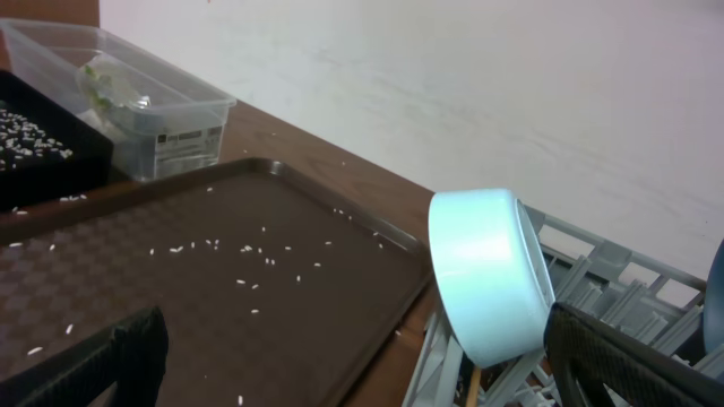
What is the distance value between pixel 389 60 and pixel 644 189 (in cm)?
41.9

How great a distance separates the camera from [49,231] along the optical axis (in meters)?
0.320

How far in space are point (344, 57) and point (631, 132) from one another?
17.66 inches

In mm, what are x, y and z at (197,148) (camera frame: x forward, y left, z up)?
(446, 196, 64)

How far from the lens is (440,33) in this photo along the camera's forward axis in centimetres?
55.8

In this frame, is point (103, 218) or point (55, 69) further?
point (55, 69)

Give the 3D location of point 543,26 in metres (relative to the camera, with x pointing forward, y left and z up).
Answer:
(0.499, -0.253, 0.240)

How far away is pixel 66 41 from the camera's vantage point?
21.11 inches

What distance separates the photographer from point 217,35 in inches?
29.20

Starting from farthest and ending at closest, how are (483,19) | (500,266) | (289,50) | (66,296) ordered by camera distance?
1. (289,50)
2. (483,19)
3. (66,296)
4. (500,266)

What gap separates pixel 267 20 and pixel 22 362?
0.633 m

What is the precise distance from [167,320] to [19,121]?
380 millimetres

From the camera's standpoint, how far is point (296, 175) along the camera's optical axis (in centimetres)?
52.1

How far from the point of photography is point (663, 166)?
0.488 meters

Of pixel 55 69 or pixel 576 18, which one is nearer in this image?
pixel 55 69

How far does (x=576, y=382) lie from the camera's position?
0.276 feet

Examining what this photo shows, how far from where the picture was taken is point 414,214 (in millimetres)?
550

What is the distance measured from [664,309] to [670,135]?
0.235 m

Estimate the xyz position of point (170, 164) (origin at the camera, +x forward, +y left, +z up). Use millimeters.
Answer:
(425, 219, 43)

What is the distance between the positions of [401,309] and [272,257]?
0.139 metres

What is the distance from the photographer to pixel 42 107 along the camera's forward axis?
0.446 m

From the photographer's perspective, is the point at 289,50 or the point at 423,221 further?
the point at 289,50

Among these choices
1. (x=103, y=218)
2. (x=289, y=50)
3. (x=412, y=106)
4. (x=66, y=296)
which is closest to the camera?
(x=66, y=296)
